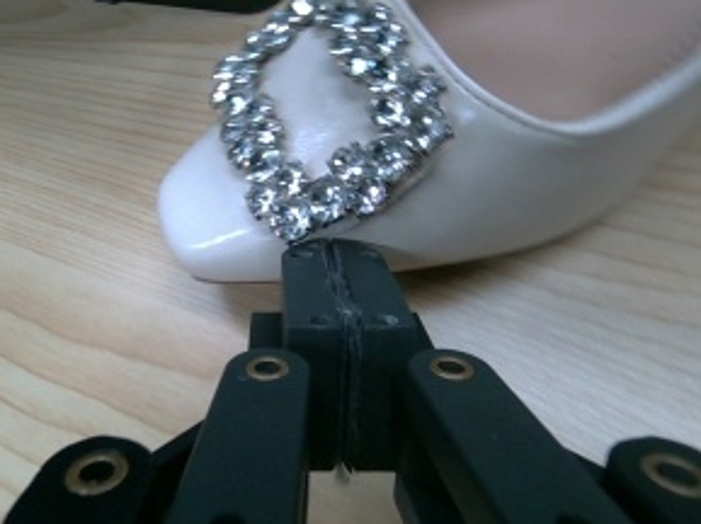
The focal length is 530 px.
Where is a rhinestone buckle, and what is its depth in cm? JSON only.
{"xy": [301, 202], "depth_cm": 10.1}
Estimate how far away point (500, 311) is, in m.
0.119
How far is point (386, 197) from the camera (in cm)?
10.2
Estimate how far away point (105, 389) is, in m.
0.135
